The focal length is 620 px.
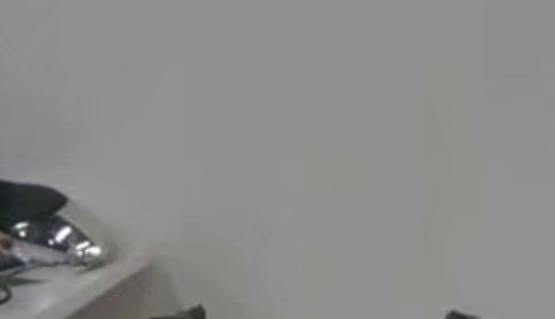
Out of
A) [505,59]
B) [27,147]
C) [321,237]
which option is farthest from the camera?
[27,147]

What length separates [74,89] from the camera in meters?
0.758

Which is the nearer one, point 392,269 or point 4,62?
point 392,269

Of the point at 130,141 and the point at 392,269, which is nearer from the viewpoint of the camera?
the point at 392,269

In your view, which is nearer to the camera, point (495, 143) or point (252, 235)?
point (495, 143)

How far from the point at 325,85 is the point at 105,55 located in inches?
10.51

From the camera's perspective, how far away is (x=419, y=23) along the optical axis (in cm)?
66.3

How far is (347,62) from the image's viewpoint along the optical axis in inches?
26.86

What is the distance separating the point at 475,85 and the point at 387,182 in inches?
5.55

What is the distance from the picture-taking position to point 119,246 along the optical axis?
74.5 cm

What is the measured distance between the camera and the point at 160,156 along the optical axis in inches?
29.02

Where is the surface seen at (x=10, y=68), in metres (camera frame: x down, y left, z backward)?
(-0.112, 0.329, -0.776)

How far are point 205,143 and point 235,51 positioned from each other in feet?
0.365

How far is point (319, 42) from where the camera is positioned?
0.688 m

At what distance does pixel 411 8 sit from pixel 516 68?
12.9 cm

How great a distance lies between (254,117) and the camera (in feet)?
2.326

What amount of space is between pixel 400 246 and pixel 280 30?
276 mm

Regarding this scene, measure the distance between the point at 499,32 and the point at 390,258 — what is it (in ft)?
0.884

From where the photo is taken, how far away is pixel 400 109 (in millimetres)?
672

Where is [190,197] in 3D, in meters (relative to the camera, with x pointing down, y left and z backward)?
(0.045, 0.102, -0.731)

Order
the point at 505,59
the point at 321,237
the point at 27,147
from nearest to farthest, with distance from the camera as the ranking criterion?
the point at 505,59 < the point at 321,237 < the point at 27,147

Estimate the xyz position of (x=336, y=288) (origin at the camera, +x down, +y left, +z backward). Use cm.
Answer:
(14.6, -6.8, -69.8)

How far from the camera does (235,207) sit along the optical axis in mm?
719
